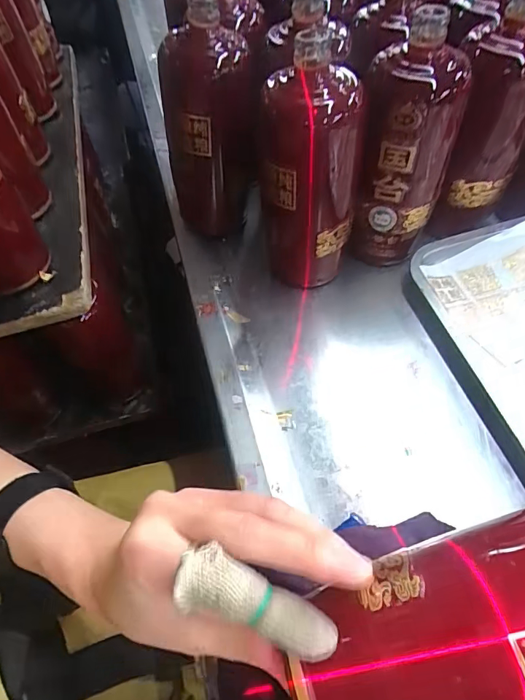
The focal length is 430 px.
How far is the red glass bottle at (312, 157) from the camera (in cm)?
37.2
